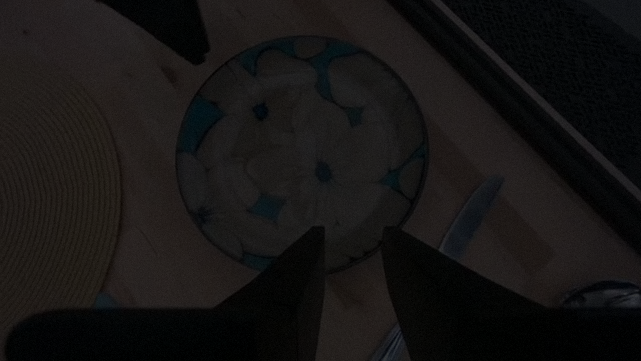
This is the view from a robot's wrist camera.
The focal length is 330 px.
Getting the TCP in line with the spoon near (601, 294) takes 7.7 in right and 4.2 in down.
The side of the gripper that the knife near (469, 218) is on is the right.
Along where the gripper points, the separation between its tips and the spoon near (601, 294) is 3.9 in.
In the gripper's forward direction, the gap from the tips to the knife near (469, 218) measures 6.1 in.
